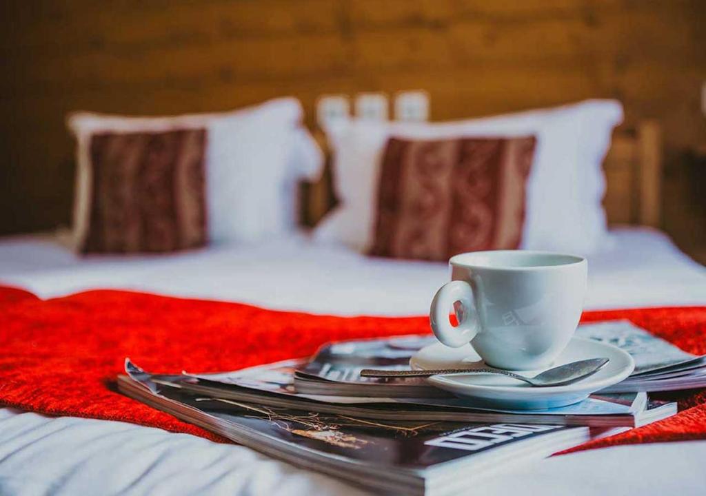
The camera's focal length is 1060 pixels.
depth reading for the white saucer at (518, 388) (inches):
23.6
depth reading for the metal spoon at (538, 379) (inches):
24.3
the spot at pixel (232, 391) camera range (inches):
26.2
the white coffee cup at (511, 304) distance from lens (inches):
25.6
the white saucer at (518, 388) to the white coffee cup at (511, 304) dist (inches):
2.7
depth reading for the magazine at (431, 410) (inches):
24.7
